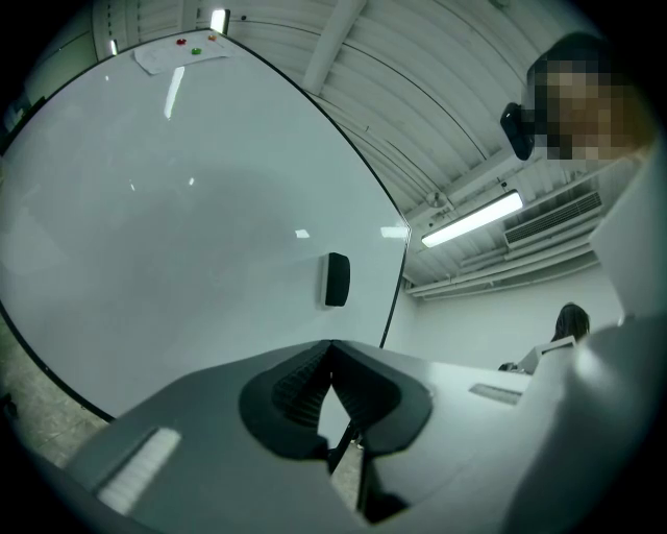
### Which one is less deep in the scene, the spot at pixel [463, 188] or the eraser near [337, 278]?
The eraser near [337, 278].

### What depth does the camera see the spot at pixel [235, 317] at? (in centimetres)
21.1 centimetres.

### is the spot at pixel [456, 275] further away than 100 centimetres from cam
Yes.

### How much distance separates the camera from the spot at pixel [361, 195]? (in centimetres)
42.3 centimetres.

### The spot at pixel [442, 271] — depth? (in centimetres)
229.4 centimetres.

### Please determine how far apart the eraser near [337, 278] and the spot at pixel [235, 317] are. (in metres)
0.205 metres.

